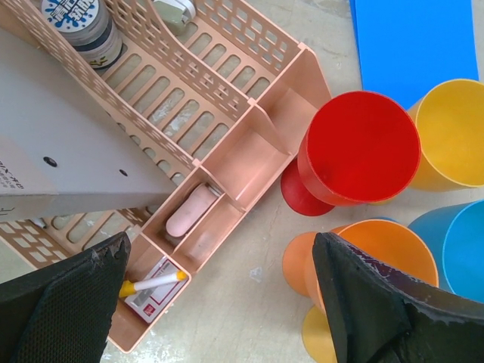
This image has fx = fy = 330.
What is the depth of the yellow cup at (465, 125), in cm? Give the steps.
Actual size ~ 8.5 cm
Edge pixels: (464, 79), (468, 187)
Apparent size = sqrt((468 - 464)**2 + (187 - 79)**2) = 108 px
Distance from the camera = focal length * actual size / apparent size = 330 * 8.5 / 108 = 26.0 cm
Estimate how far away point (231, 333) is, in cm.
36.1
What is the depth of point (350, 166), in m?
0.300
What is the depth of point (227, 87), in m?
0.325
